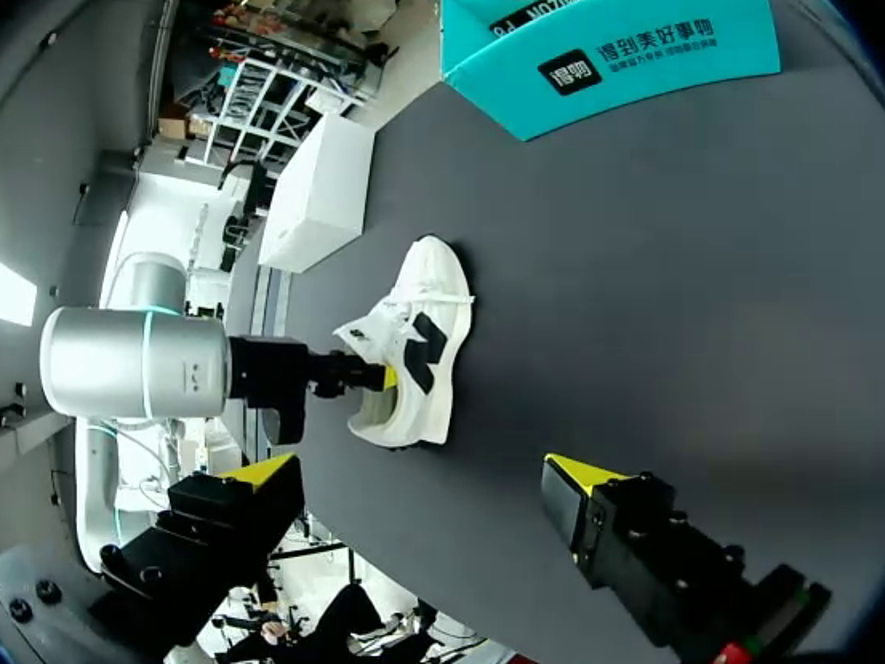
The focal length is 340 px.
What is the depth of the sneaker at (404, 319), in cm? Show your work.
Physical size ≈ 27.9 cm
Endpoints: (378, 443), (422, 237)
Apparent size = √((422 - 378)² + (443 - 237)²) = 211 px
Distance from the camera = focal length · physical size / apparent size = 340 · 27.9 / 211 = 45.0 cm
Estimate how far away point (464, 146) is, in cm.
48.3
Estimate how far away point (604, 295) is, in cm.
30.2
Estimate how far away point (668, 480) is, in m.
0.23
